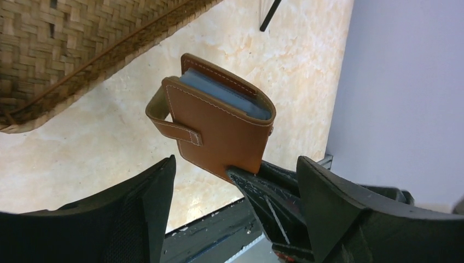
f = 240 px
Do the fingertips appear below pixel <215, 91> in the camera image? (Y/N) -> Y
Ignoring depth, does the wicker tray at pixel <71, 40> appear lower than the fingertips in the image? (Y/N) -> N
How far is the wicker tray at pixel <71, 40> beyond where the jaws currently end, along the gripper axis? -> 10.6 cm
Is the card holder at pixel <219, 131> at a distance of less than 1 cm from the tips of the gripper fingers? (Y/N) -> N
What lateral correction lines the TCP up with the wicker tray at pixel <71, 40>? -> Left 14.0 cm
